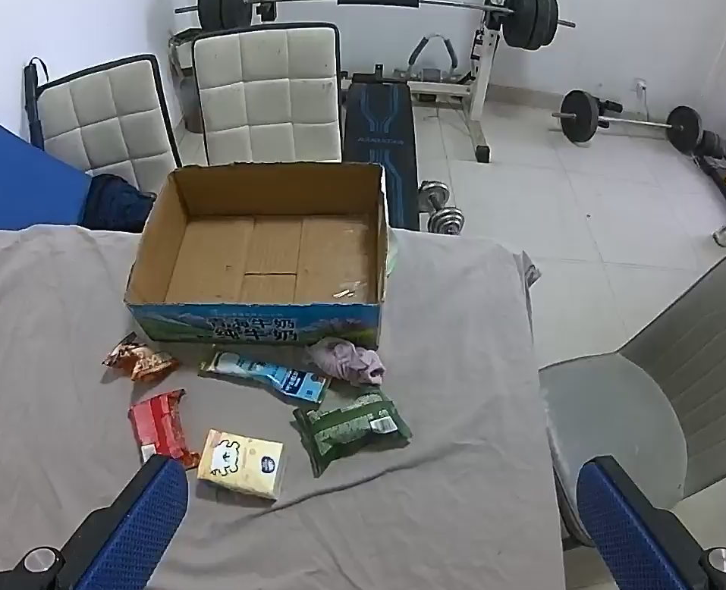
Report the depth value at the open cardboard box at (143,258).
a) 295 mm
b) 573 mm
b
Estimate depth: the blue-white pouch at (268,375).
a) 571 mm
b) 1179 mm
a
What distance separates the orange snack bag at (140,361) from the camera?
a) 1887 mm
b) 298 mm
c) 1020 mm
d) 551 mm
d
